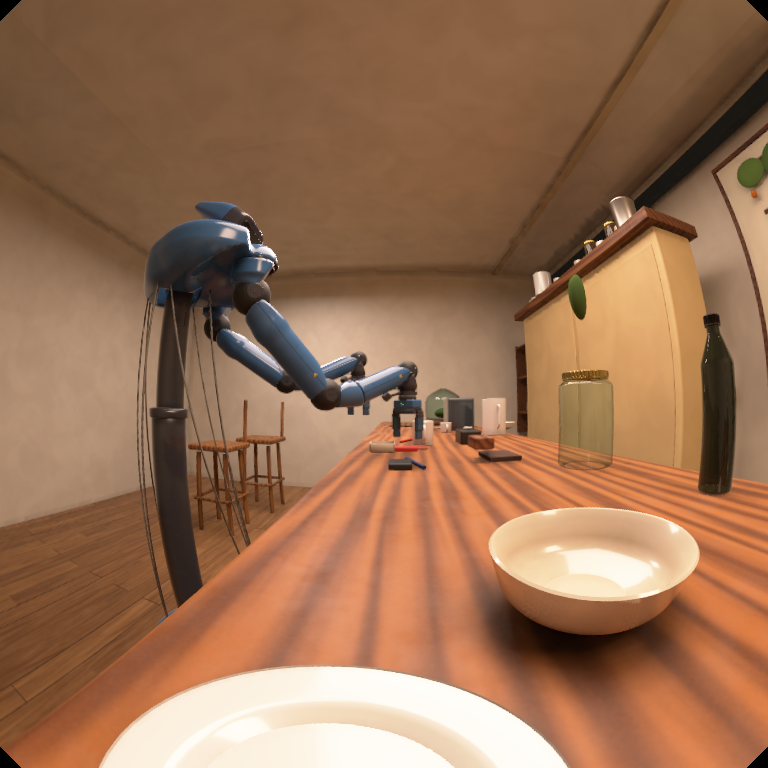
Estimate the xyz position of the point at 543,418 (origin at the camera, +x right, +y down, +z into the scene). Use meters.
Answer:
(1.535, 0.332, 2.791)

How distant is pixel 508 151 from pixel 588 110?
0.74 metres

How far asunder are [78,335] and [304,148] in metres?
2.81

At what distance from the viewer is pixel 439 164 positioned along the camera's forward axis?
209.8 centimetres

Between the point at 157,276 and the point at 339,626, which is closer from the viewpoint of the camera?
the point at 339,626

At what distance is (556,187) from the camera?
2.12 metres

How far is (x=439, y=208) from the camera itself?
2.74 metres

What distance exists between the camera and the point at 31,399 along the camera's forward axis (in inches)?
61.18

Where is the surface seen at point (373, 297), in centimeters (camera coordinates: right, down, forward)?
(-14.4, -118.5, 425.2)

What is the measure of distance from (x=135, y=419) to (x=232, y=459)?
154.3 cm

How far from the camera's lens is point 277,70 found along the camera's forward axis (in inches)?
44.56

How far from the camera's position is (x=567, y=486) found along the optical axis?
521 millimetres

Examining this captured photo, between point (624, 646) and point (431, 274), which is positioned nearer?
point (624, 646)

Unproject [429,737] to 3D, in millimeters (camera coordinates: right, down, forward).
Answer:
(20, 155, 76)

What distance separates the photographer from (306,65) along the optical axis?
1129mm

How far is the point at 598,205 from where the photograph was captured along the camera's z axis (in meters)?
2.26

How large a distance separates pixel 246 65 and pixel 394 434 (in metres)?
2.18

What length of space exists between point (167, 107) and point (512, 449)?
2801 millimetres

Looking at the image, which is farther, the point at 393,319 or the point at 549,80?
the point at 393,319

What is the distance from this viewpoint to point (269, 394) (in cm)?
421.1

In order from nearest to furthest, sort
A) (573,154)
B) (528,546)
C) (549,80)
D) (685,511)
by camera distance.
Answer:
(528,546) < (685,511) < (549,80) < (573,154)

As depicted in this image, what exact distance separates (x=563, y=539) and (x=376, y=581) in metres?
0.18

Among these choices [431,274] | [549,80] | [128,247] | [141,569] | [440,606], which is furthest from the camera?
[431,274]
